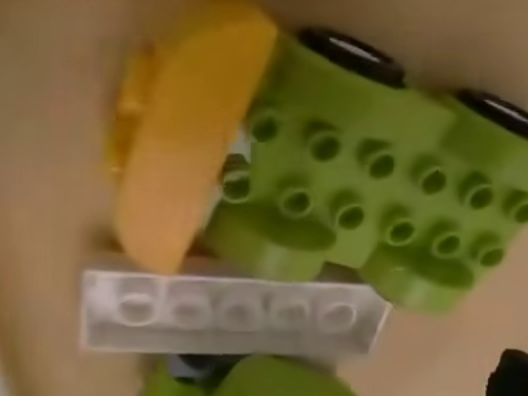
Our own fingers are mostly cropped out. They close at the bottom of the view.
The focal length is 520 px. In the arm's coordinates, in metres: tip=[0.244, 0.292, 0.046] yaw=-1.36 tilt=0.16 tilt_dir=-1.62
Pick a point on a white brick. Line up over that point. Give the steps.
White brick: pixel (230, 312)
Going straight down, the gripper lands at: (206, 230)
Error right in the image ~ 0.007 m
Error up in the image ~ -0.035 m
Image right, in the arm's axes = (cos(yaw), sin(yaw)) = (cos(-1.36), sin(-1.36)) = (0.209, -0.978)
Image up, in the arm's axes = (-sin(yaw), cos(yaw)) = (0.978, 0.209)
Move = error right * image right + error up * image up = 0.007 * (0.209, -0.978) + (-0.035) * (0.978, 0.209) = (-0.033, -0.014) m
Goal = tip + move = (0.244, 0.292) + (-0.033, -0.014) = (0.211, 0.278) m
Length of the move = sqrt((-0.033)**2 + (-0.014)**2) = 0.036 m
Lined up already (within 0.02 m)? 0.036 >= 0.02, so no
